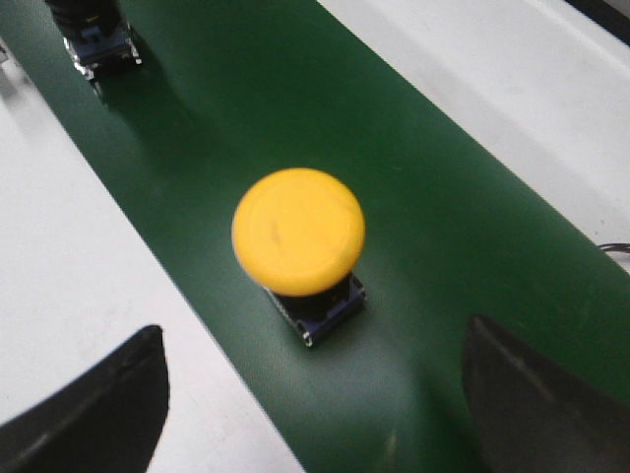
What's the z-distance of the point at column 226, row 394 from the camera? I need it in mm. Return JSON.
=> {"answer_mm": 257}
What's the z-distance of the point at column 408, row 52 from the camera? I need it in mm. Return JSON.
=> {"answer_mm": 338}
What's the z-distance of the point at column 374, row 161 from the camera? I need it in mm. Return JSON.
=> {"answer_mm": 227}
